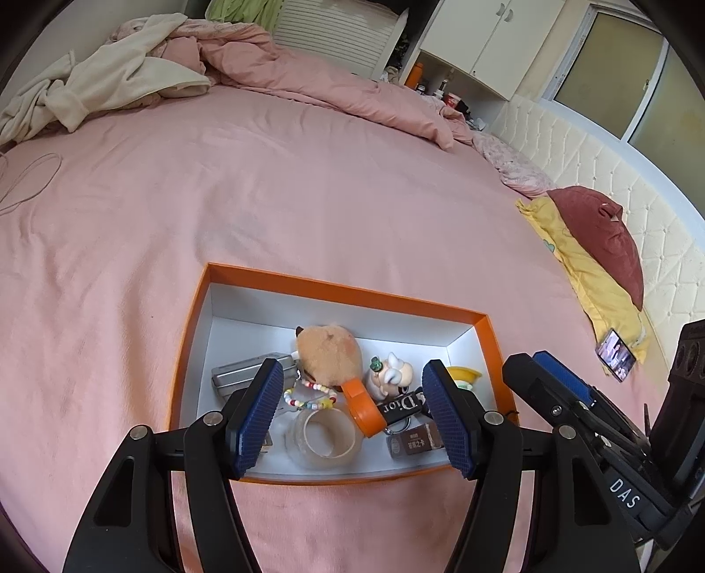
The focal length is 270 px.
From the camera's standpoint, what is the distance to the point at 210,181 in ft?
1.011

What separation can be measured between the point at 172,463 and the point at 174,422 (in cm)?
6.1

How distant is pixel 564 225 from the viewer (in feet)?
1.909

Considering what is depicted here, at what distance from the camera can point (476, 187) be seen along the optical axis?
0.672 m

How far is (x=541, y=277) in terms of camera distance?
47.3 cm

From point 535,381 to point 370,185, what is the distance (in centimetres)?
40.8

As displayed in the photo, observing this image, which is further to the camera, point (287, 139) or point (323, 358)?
point (287, 139)

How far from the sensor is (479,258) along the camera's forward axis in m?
0.413

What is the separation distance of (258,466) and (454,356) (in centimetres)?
20.7

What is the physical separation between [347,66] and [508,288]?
1323 millimetres

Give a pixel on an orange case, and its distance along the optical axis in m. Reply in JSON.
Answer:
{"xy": [361, 408], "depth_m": 0.144}

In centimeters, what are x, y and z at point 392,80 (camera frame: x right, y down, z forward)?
(22.7, -113.8, 108.9)

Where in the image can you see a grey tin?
(247,373)

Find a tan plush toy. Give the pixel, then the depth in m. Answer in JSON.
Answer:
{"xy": [328, 353], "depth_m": 0.189}

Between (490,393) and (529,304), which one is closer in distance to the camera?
(490,393)

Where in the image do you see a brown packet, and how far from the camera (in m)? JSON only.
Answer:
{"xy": [414, 441], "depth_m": 0.172}

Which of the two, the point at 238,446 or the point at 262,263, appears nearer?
the point at 238,446

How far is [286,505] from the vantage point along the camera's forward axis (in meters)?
0.139

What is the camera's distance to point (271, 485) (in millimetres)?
144

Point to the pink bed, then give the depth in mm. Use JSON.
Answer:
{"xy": [220, 199], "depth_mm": 295}

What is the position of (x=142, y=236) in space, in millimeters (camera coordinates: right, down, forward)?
(-218, -63, 220)

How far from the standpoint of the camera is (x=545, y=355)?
0.508ft

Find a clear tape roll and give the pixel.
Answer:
[324, 439]
